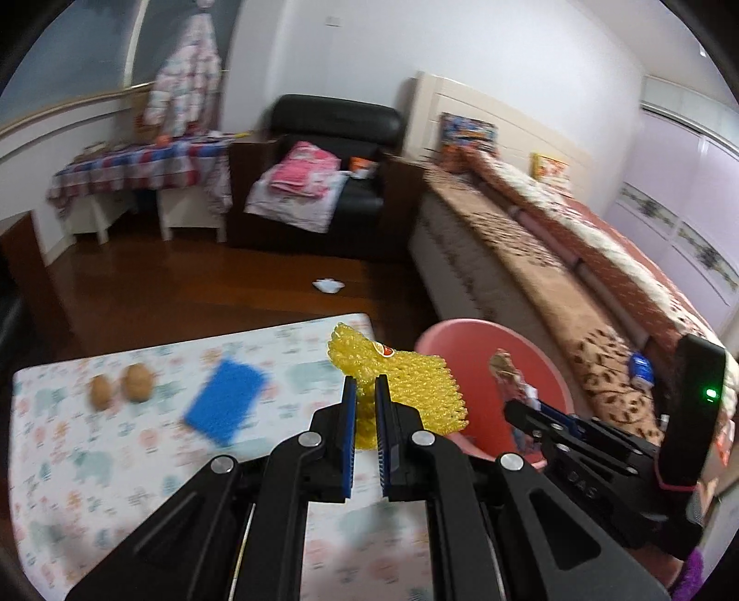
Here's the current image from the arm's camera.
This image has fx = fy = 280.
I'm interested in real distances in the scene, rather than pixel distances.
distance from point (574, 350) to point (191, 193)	160.9 centimeters
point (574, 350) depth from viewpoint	45.5 centimeters
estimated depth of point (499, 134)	153.2 centimeters
